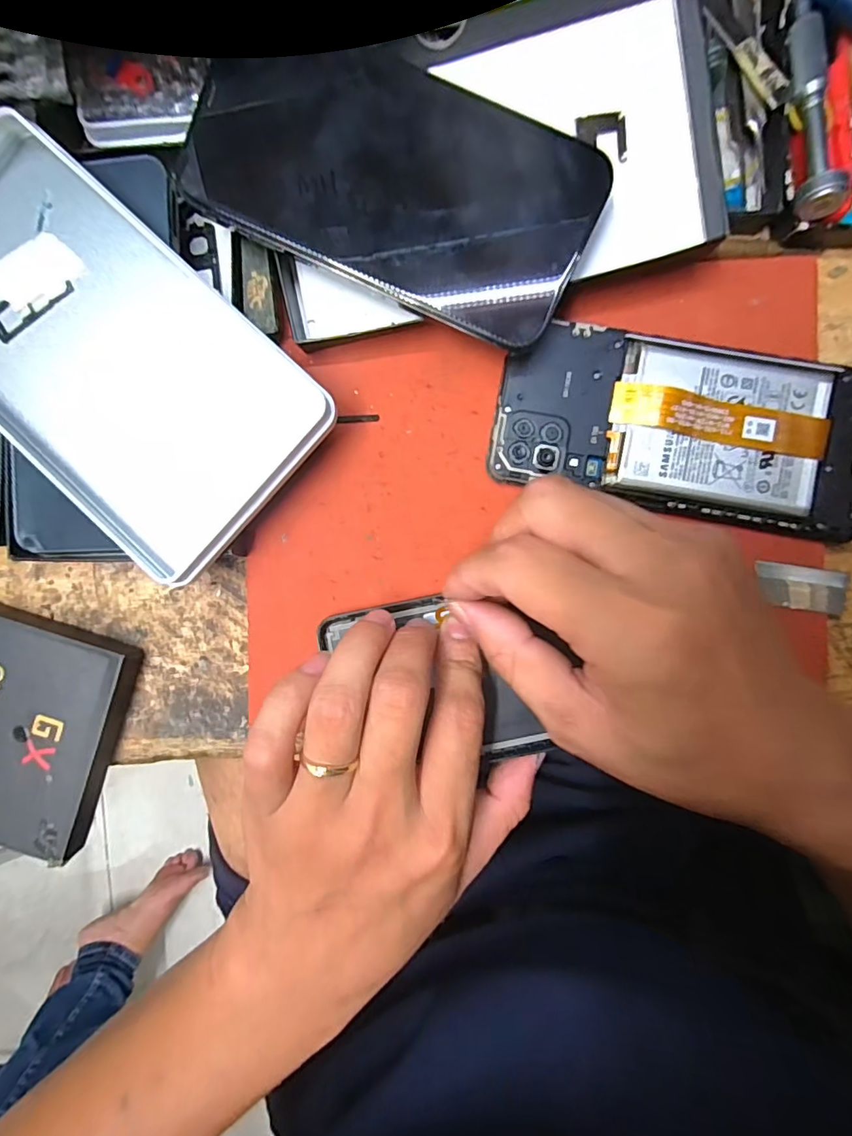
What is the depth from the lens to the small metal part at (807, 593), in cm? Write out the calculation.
Edges: (755, 571), (848, 588)
Physical size across the view ≈ 4.1 cm
Size in the image = √((848 - 755)² + (588 - 571)²) = 95 px
Focal length ≈ 510 px
Depth = focal length × physical size / size in the image = 510 × 4.1 / 95 = 22.0 cm
